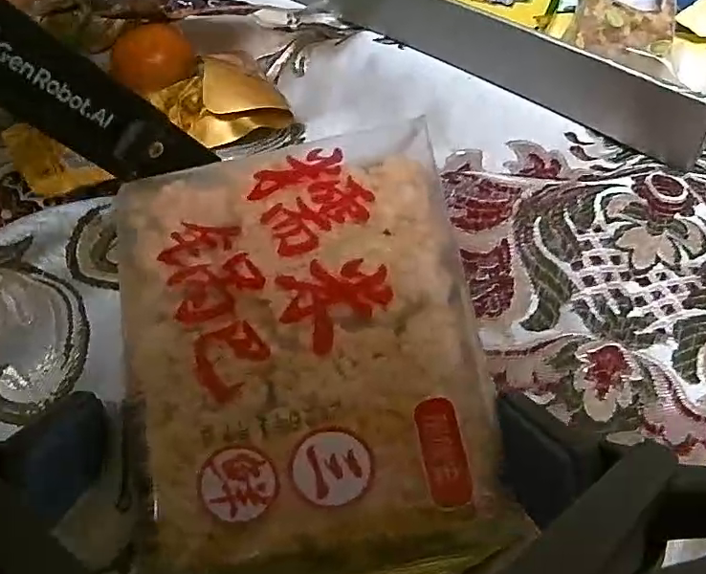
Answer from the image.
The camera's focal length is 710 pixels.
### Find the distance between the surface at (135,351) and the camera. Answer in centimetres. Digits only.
13.2

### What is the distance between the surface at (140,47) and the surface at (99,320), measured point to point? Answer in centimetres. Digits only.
11.6

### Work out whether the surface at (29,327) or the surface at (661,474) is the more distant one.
surface at (29,327)

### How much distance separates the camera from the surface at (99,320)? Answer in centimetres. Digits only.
15.9

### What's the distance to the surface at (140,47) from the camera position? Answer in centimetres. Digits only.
23.0

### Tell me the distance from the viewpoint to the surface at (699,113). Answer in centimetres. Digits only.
20.6

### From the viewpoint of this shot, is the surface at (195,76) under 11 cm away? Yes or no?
no

